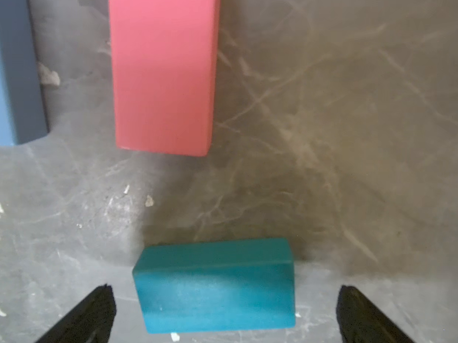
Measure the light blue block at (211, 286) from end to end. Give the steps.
Actual span ≈ 5.8 cm
Edges: (137, 291), (293, 282)
Apparent span = √((293 − 137)² + (291 − 282)²) = 156 px
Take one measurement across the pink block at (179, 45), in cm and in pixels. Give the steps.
Actual span ≈ 3.0 cm
Edges: (111, 45), (216, 45)
Apparent span = 216 − 111 = 105 px
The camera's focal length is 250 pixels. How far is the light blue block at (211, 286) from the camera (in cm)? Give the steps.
Distance from the camera = focal length × actual span ÷ apparent span = 250 × 5.8 ÷ 156 = 9.3 cm
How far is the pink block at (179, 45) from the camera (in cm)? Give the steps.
Distance from the camera = focal length × actual span ÷ apparent span = 250 × 3.0 ÷ 105 = 7.1 cm
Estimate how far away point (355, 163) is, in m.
0.091
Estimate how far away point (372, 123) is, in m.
0.087
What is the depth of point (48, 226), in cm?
10.4
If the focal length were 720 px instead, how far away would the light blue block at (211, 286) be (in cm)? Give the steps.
Distance from the camera = focal length × actual span ÷ apparent span = 720 × 5.8 ÷ 156 = 26.8 cm
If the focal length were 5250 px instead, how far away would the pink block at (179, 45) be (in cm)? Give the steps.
Distance from the camera = focal length × actual span ÷ apparent span = 5250 × 3.0 ÷ 105 = 150.0 cm
